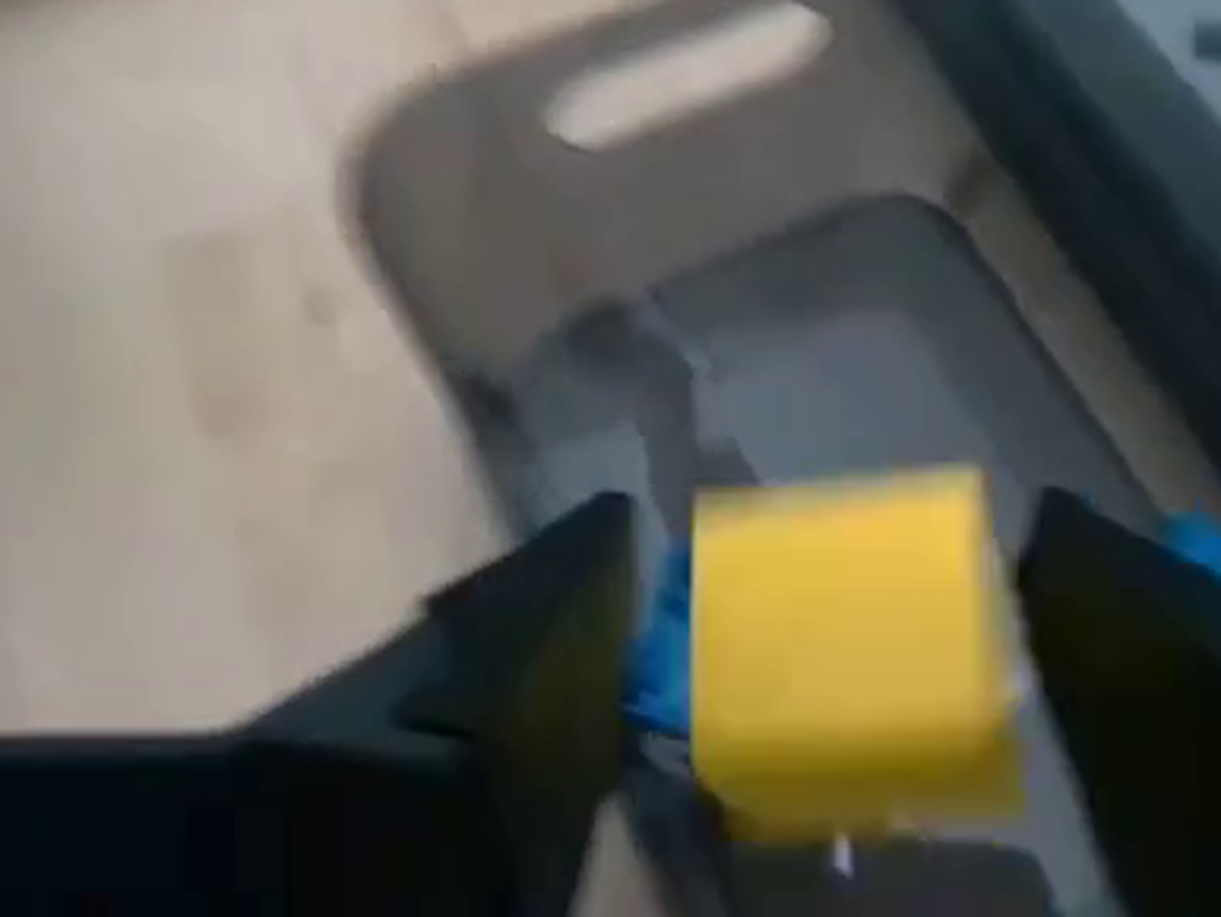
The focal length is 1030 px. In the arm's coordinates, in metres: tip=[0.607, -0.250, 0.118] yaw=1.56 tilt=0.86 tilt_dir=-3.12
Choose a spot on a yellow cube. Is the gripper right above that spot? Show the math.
Yellow cube: pixel (855, 649)
Where the gripper would land: (842, 526)
Gap right in the image ~ 0.000 m
Gap up in the image ~ -0.014 m
Image right, in the arm's axes = (cos(yaw), sin(yaw)) = (cos(1.56), sin(1.56)) = (0.011, 1.000)
Image up, in the arm's axes = (-sin(yaw), cos(yaw)) = (-1.000, 0.011)
Move = gap right * image right + gap up * image up = 0.000 * (0.011, 1.000) + (-0.014) * (-1.000, 0.011) = (0.014, 0.000) m
Goal = tip + move = (0.607, -0.250) + (0.014, 0.000) = (0.621, -0.250) m
Length of the move = sqrt(0.014**2 + 0.000**2) = 0.014 m
Lined up (within 0.02 m)? 0.014 < 0.02, so yes
